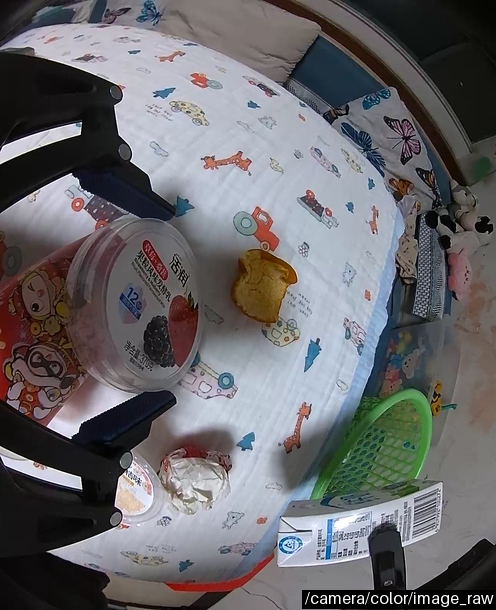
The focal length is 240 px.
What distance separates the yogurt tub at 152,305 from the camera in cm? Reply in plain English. Measured from the camera, the yogurt tub at 152,305 is 10.4 cm away.
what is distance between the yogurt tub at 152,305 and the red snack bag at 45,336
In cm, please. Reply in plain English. From the yogurt tub at 152,305 to the red snack bag at 45,336 it is 5.2 cm.
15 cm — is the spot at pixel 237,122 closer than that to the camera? nope
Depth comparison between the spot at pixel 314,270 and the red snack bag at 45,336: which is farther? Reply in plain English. Ranking the spot at pixel 314,270 and the red snack bag at 45,336 by depth, the farther comes out as the spot at pixel 314,270.
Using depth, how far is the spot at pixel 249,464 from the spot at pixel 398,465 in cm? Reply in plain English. The distance of the spot at pixel 249,464 from the spot at pixel 398,465 is about 34.8 cm.
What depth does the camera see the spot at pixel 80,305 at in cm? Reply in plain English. From where the picture was taken, the spot at pixel 80,305 is about 7.7 cm away.
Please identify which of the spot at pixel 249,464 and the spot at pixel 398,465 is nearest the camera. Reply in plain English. For the spot at pixel 249,464 versus the spot at pixel 398,465, closer to the camera is the spot at pixel 249,464.
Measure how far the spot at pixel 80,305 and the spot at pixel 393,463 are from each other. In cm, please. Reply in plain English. The actual distance between the spot at pixel 80,305 and the spot at pixel 393,463 is close to 51.3 cm.
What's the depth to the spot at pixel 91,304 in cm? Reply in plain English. The spot at pixel 91,304 lies at roughly 7.7 cm from the camera.
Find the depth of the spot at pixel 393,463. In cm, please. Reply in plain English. Looking through the camera, the spot at pixel 393,463 is about 29.0 cm away.
